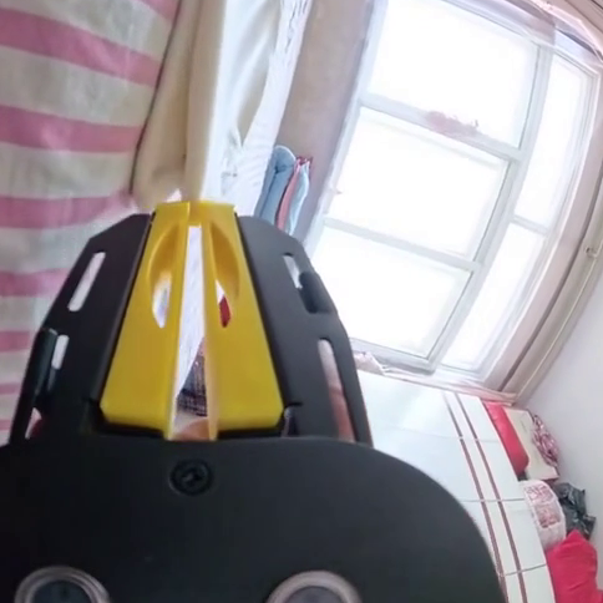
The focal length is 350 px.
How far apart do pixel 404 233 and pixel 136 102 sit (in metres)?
2.90

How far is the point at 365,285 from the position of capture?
9.978ft

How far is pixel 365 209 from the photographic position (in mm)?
2734

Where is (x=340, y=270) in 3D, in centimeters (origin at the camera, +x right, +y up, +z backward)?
(32.7, 24.2, -295.2)

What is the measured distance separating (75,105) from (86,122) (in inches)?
0.48

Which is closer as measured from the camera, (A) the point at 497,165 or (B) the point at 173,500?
(B) the point at 173,500

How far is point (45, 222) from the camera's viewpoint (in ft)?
0.45

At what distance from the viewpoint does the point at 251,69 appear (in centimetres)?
40.0

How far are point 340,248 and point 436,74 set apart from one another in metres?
1.56

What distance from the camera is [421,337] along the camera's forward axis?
3356mm

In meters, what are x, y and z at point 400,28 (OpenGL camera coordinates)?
(0.878, 1.883, -2.063)

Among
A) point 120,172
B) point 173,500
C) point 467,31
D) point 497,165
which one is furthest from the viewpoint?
point 497,165

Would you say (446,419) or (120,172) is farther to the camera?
(446,419)

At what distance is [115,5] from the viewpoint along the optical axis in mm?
103

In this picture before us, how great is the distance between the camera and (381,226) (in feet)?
9.23

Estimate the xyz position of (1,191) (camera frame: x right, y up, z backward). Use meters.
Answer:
(-0.132, 0.043, -0.111)

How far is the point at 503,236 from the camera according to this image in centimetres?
291.8

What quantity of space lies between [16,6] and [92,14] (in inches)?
1.41

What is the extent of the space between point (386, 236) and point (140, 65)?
2848mm

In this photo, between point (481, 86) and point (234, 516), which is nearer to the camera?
point (234, 516)

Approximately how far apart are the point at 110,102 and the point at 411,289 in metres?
3.16

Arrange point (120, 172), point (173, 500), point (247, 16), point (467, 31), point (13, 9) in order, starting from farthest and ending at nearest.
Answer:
point (467, 31), point (247, 16), point (120, 172), point (13, 9), point (173, 500)

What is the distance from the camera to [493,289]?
10.523ft
